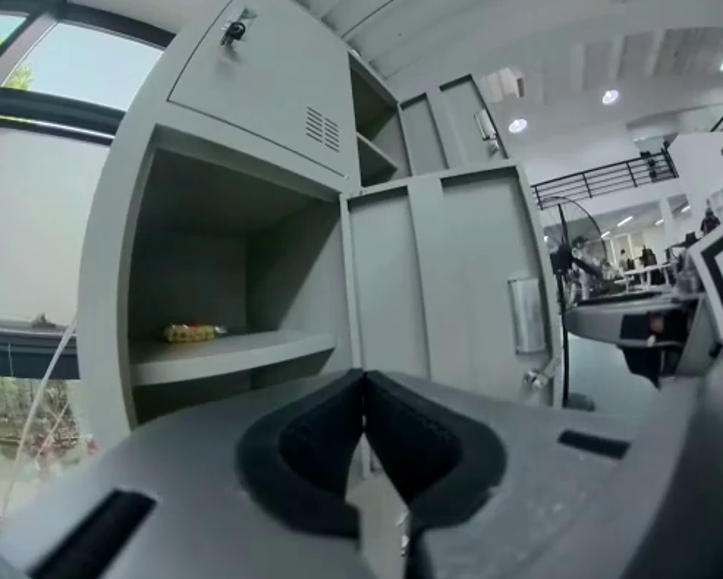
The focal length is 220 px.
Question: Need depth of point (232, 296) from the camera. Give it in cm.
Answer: 50.1 cm

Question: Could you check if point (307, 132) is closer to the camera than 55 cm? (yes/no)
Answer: yes

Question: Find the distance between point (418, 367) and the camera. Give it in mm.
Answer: 267 mm

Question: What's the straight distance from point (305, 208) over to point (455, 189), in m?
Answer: 0.249 m

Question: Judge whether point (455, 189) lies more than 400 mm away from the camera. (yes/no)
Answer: no

